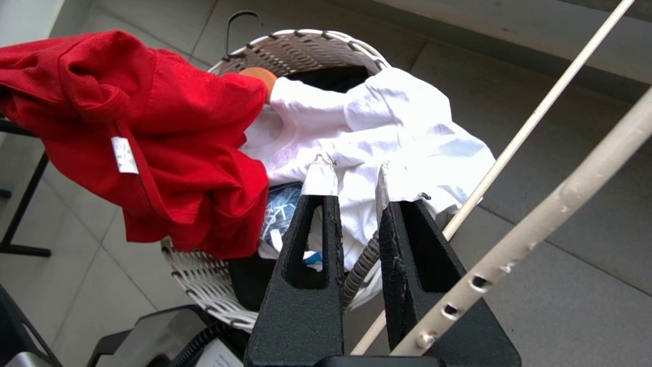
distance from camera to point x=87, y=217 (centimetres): 114.6
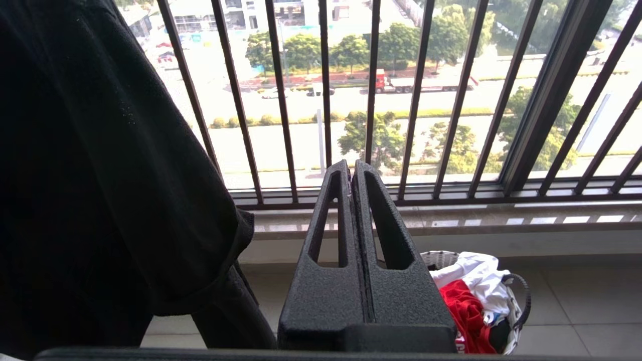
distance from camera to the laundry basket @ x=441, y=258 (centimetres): 98.1
